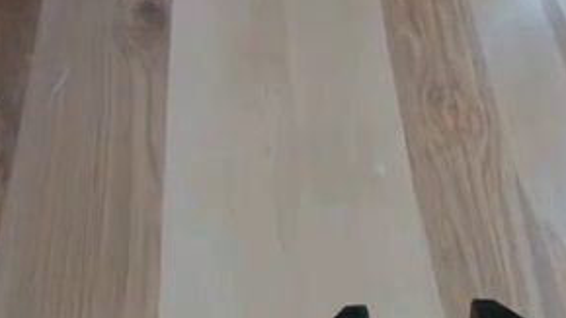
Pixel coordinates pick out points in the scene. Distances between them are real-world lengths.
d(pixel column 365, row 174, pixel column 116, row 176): 3 in
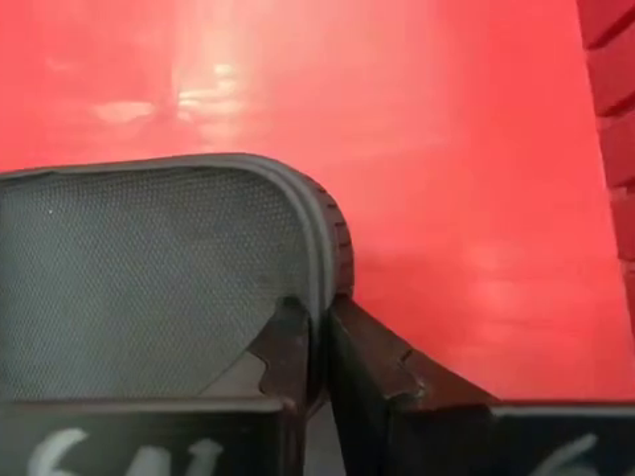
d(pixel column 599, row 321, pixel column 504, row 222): 2 in
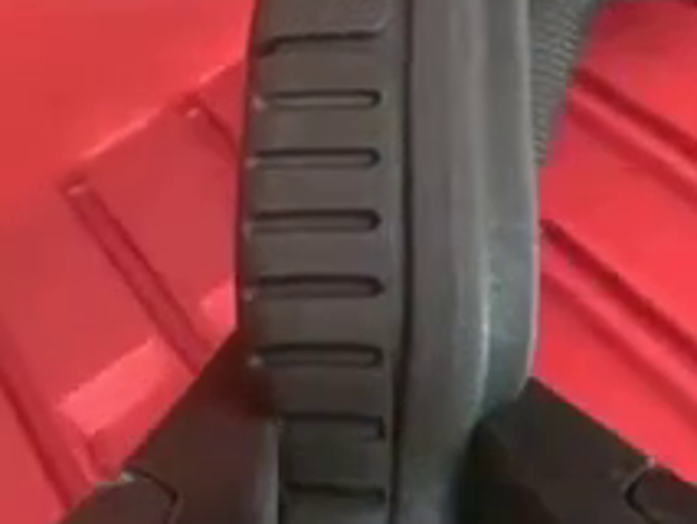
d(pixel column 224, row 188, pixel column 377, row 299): 6 in
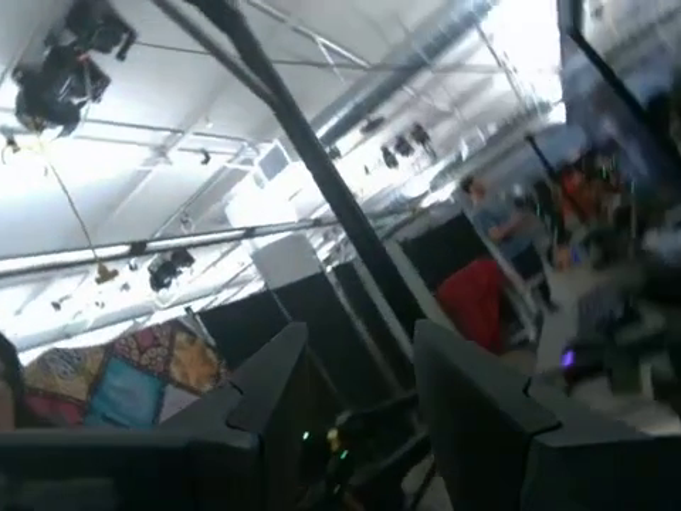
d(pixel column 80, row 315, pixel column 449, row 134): 154 in
